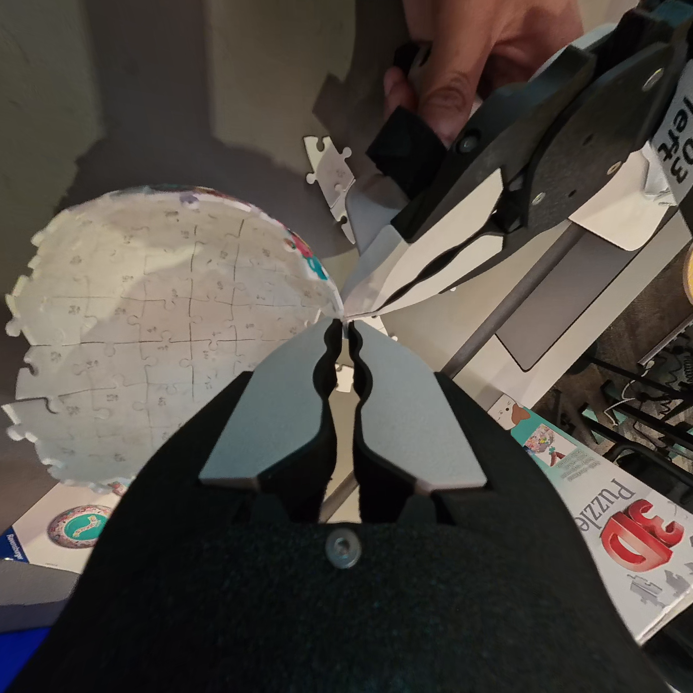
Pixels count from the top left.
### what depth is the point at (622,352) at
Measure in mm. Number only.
1744

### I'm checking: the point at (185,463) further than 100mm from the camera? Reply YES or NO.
NO

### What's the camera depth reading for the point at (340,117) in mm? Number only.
180

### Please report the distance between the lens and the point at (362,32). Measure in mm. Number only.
167

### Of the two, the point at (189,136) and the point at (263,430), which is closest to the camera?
point at (263,430)

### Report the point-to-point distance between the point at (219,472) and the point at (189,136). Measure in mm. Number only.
179

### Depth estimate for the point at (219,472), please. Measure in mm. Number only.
64

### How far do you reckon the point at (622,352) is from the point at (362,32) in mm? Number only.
2290

